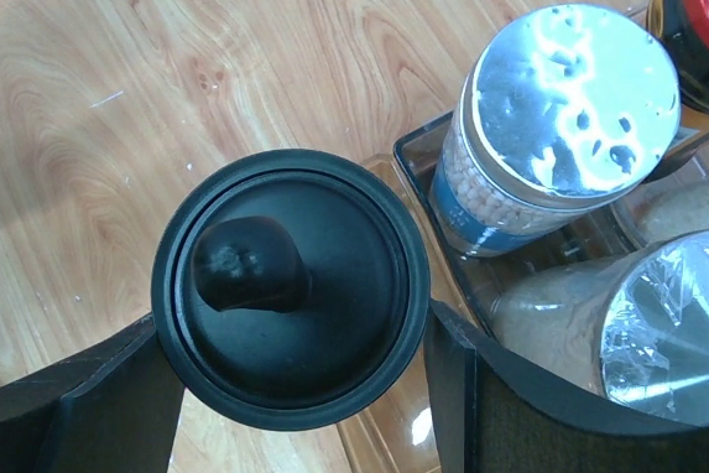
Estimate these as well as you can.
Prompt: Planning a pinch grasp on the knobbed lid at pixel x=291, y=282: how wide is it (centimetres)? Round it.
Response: 6 cm

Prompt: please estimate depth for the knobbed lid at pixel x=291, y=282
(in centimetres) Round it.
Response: 9 cm

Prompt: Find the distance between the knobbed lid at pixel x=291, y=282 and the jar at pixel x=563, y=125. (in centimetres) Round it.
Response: 10 cm

